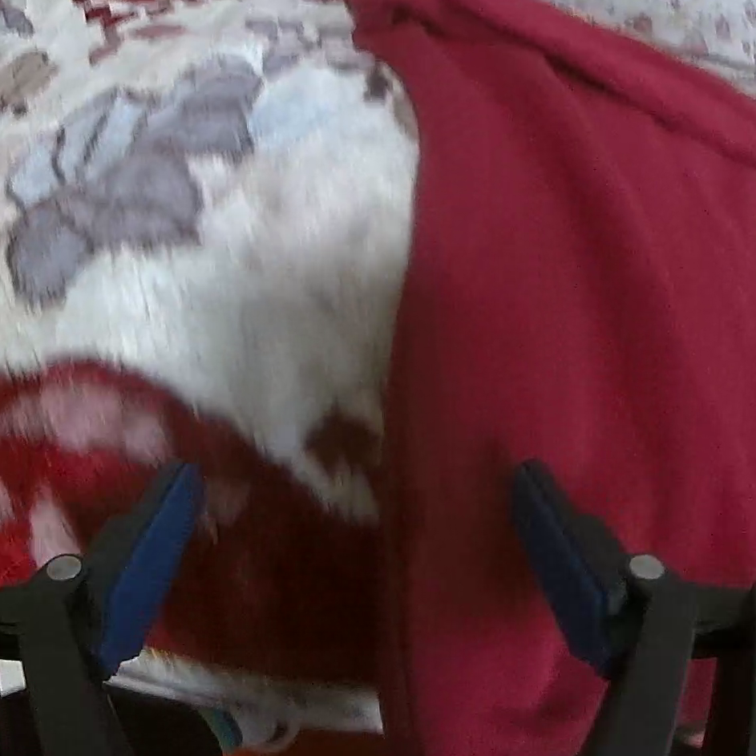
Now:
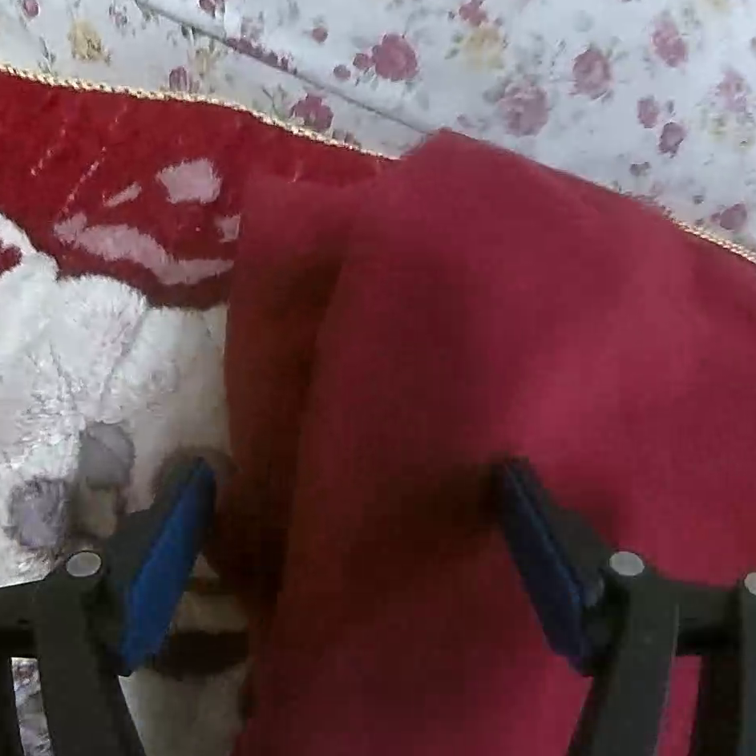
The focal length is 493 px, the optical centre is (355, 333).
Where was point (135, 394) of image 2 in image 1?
[300, 14]
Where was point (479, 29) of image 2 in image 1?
out of view
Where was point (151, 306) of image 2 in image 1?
out of view
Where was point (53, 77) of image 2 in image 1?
out of view
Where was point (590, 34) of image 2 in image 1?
out of view
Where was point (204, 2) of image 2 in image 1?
out of view
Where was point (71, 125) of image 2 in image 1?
out of view
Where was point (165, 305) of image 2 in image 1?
out of view
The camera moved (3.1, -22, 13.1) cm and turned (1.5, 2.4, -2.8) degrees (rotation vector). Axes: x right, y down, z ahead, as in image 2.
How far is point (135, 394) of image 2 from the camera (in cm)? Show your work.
Match in image 1: (300, 14)
Lens distortion: too large to triangulate
Depth by eye ≈ 14.2 cm
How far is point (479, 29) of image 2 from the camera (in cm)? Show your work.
Match in image 1: out of view, so can't triangulate
Depth by eye ≈ 21.4 cm
